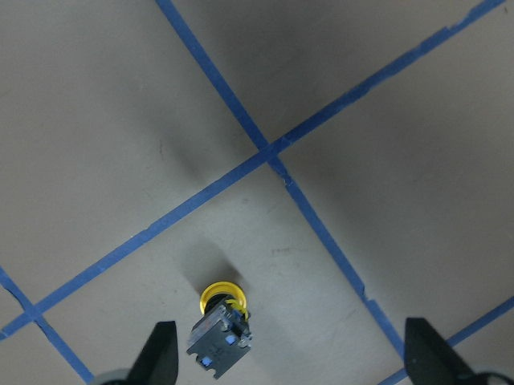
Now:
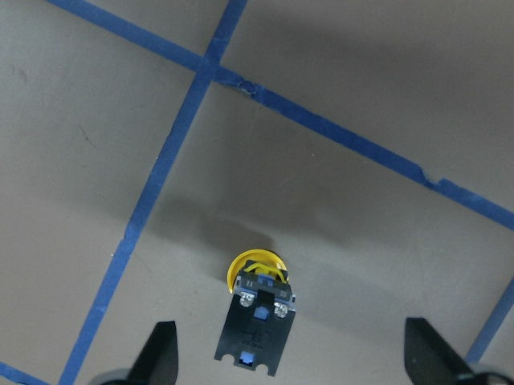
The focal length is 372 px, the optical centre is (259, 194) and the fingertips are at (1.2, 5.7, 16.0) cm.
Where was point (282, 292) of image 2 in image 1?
[245, 329]
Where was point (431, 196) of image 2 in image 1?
[361, 306]
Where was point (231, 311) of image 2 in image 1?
[212, 330]
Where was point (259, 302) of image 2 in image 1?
[232, 332]
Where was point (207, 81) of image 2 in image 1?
[263, 160]
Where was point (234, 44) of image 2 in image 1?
[293, 149]
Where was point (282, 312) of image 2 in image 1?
[242, 344]
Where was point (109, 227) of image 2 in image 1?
[140, 216]
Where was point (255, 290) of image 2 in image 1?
[231, 322]
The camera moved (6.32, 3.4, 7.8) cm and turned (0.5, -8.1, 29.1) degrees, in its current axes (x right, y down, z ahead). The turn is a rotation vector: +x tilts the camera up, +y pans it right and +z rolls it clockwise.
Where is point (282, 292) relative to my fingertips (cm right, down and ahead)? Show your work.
Same point in image 1: (245, 329)
Lens distortion: small
Corrected for the turn = (245, 329) rotated by (-0.5, 8.1, -29.1) degrees = (365, 311)
Disparity in x = 365 - 282 = 83 px
Pixels from centre = 365 - 259 = 106 px
Depth = (focal length * move right - pixels from centre * move ahead) / disparity = (372 * 6.32 - 106 * 7.8) / 83 = (2351.04 - 826.8) / 83 = 1524.24 / 83 = 18.4 cm
Right of the camera = (x - centre x) * depth / focal length = (282 - 259) * 18.4 / 372 = 1.1 cm
Down from the camera = (y - centre y) * depth / focal length = (292 - 194) * 18.4 / 372 = 4.8 cm
Offset = (right, down, depth) - fingertips = (1.1, 4.8, 18.4) - (1.2, 5.7, 16.0) = (-0.1, -0.9, 2.4) cm
Between the fingers? no
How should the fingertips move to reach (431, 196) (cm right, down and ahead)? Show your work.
Same point in image 1: (361, 306)
Lens distortion: small
Corrected for the turn = (361, 306) rotated by (-0.5, 8.1, -29.1) degrees = (465, 235)
Disparity in y = 235 - 196 = 39 px
Pixels from centre = 235 - 194 = 41 px
Depth = (focal length * move down - pixels from centre * move ahead) / disparity = (372 * 3.4 - 41 * 7.8) / 39 = (1264.8 - 319.8) / 39 = 945 / 39 = 24.2 cm
Right of the camera = (x - centre x) * depth / focal length = (431 - 259) * 24.2 / 372 = 11.2 cm
Down from the camera = (y - centre y) * depth / focal length = (196 - 194) * 24.2 / 372 = 0.1 cm
Offset = (right, down, depth) - fingertips = (11.2, 0.1, 24.2) - (1.2, 5.7, 16.0) = (10.0, -5.6, 8.2) cm
Between the fingers? no
